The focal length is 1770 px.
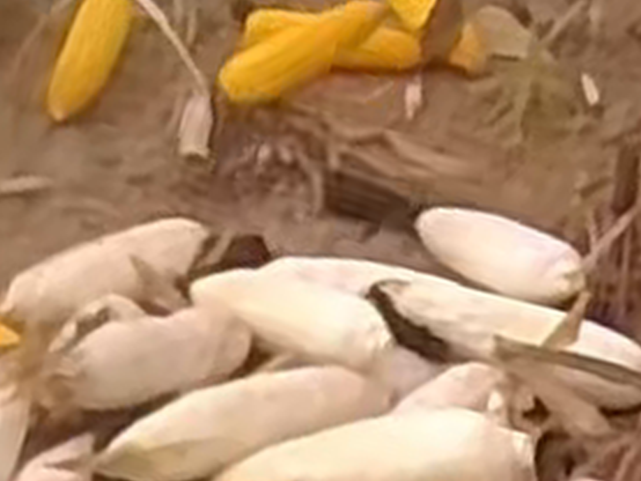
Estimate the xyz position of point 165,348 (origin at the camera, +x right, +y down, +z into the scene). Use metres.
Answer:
(-0.105, 0.073, 1.197)

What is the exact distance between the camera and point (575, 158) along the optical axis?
1.61m

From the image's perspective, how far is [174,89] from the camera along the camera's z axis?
5.599ft

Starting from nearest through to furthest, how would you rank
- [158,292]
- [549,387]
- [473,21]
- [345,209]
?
1. [549,387]
2. [158,292]
3. [345,209]
4. [473,21]

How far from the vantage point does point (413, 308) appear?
1321 millimetres

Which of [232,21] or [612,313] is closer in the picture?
[612,313]

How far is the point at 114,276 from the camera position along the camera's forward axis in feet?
4.43

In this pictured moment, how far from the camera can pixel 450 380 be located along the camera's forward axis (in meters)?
1.23

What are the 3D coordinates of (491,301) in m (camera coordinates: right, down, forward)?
(0.125, 0.045, 1.296)

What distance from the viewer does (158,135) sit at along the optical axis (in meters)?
1.64

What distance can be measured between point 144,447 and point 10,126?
59.9cm

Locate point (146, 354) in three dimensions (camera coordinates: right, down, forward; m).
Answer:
(-0.115, 0.076, 1.175)

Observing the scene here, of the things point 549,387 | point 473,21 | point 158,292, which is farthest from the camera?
point 473,21

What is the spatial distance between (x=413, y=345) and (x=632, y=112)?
1.444ft

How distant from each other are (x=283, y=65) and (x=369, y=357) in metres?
0.44

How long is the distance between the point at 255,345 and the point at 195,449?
184 mm

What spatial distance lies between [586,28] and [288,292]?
551mm

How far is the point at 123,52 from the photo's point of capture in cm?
172.3

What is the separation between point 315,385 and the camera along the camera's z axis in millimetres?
1189

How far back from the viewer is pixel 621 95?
5.473 ft

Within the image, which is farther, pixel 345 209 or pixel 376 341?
pixel 345 209

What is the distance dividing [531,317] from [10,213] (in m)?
0.47
